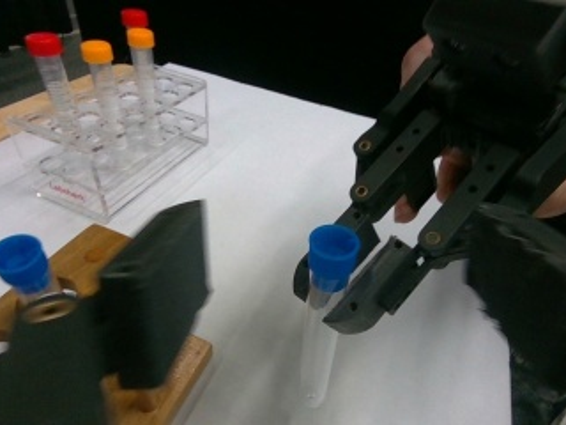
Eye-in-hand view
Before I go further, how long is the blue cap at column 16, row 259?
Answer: Around 22 millimetres
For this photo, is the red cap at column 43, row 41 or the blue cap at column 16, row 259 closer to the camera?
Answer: The blue cap
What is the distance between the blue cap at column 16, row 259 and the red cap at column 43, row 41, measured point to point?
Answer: Around 216 millimetres
